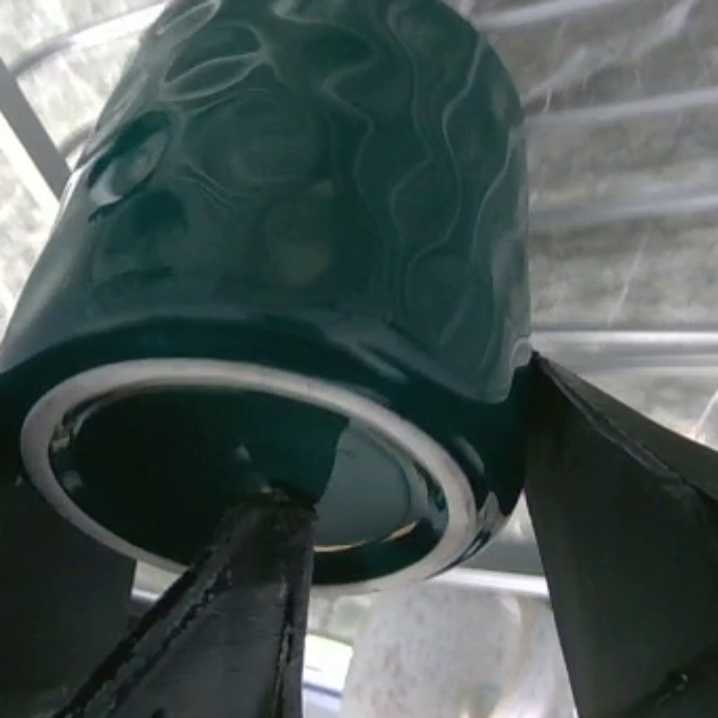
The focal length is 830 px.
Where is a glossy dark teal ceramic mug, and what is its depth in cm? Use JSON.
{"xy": [274, 297], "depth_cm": 10.5}
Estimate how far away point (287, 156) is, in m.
0.119
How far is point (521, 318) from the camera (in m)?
0.132
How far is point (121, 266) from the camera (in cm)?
11.3
